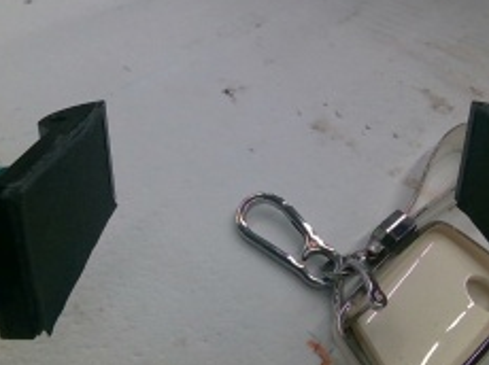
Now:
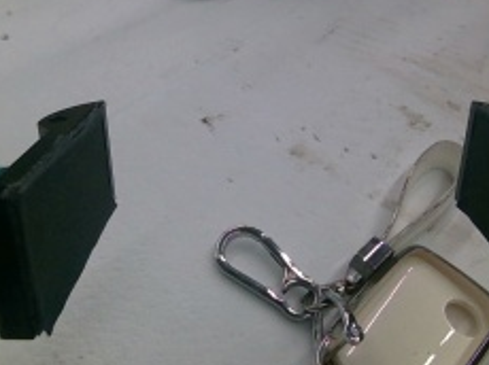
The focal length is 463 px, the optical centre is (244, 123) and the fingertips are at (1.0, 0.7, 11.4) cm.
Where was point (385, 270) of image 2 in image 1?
[407, 244]
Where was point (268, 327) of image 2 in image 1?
[288, 292]
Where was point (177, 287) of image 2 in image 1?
[198, 248]
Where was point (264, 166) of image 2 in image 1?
[286, 138]
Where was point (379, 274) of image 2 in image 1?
[400, 247]
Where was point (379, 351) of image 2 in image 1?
[399, 321]
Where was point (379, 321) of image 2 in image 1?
[399, 292]
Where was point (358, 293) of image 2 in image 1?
[379, 264]
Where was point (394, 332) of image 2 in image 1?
[414, 304]
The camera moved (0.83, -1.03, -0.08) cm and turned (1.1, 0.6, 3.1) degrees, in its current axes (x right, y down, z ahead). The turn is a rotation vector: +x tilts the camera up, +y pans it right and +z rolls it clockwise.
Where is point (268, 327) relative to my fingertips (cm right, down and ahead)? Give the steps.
Same point in image 1: (288, 292)
Lens distortion: small
With the camera's turn undone = (288, 292) rotated by (-1.1, -0.6, -3.1) degrees = (293, 299)
Parallax in y = 299 - 327 = -28 px
Pixels from centre = 299 - 123 = 176 px
Depth = (focal length × move down - pixels from centre × move ahead) / parallax = (463 × (-1.03) - 176 × (-0.08)) / (-28) = (-476.89 - (-14.08)) / (-28) = -462.81 / (-28) = 16.5 cm
Right of the camera = (x - centre x) × depth / focal length = (268 - 244) × 16.5 / 463 = 0.9 cm
Down from the camera = (y - centre y) × depth / focal length = (327 - 123) × 16.5 / 463 = 7.3 cm
Offset = (right, down, depth) - fingertips = (0.9, 7.3, 16.5) - (1.0, 0.7, 11.4) = (-0.1, 6.6, 5.1) cm
Between the fingers? no
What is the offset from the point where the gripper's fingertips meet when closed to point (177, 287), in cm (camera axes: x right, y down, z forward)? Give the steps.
Same point in image 1: (198, 248)
Lens distortion: small
With the camera's turn undone = (198, 248) rotated by (-1.1, -0.6, -3.1) degrees = (200, 260)
Parallax in y = 260 - 287 = -27 px
Pixels from centre = 260 - 123 = 137 px
Depth = (focal length × move down - pixels from centre × move ahead) / parallax = (463 × (-1.03) - 137 × (-0.08)) / (-27) = (-476.89 - (-10.96)) / (-27) = -465.93 / (-27) = 17.3 cm
Right of the camera = (x - centre x) × depth / focal length = (177 - 244) × 17.3 / 463 = -2.5 cm
Down from the camera = (y - centre y) × depth / focal length = (287 - 123) × 17.3 / 463 = 6.1 cm
Offset = (right, down, depth) - fingertips = (-2.5, 6.1, 17.3) - (1.0, 0.7, 11.4) = (-3.5, 5.4, 5.9) cm
Between the fingers? no
